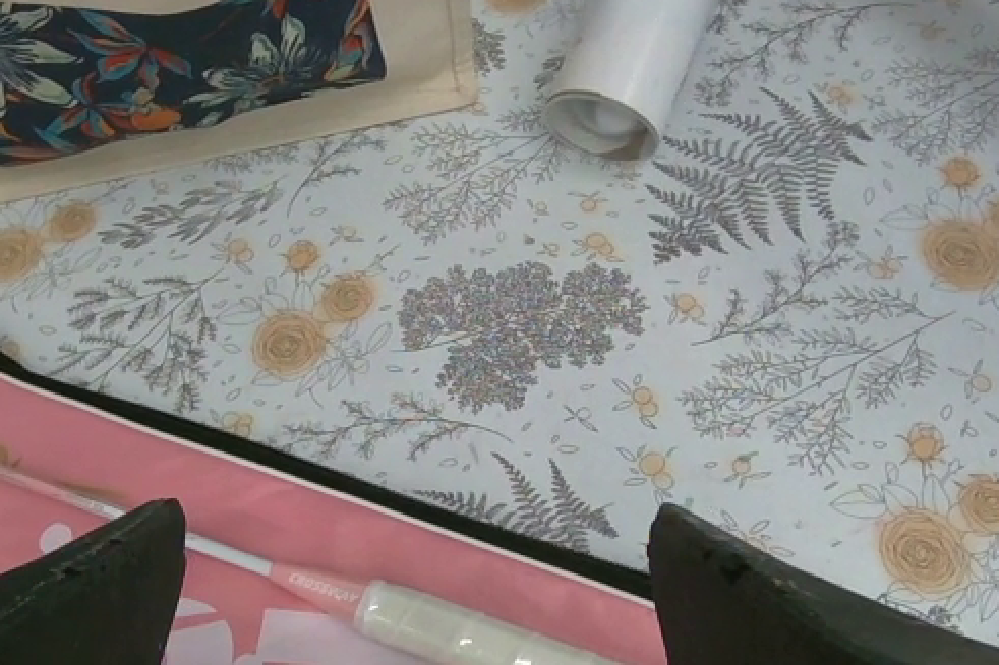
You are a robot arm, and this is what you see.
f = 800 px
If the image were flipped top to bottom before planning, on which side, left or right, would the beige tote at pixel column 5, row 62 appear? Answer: left
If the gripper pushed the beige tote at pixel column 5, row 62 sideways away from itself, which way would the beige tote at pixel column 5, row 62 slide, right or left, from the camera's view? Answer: left
